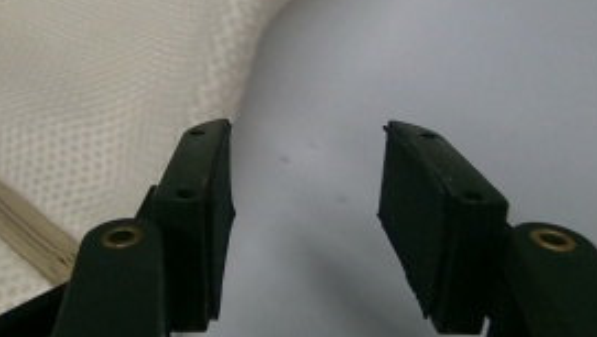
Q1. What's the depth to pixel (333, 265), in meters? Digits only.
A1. 0.136

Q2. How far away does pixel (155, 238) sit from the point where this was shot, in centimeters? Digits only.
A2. 6.9

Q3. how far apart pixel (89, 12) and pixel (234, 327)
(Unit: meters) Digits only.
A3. 0.144

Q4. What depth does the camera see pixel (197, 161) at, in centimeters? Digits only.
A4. 8.5

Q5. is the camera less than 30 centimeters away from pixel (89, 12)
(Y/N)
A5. Y

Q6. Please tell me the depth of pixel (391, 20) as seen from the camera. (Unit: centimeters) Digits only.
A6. 17.5

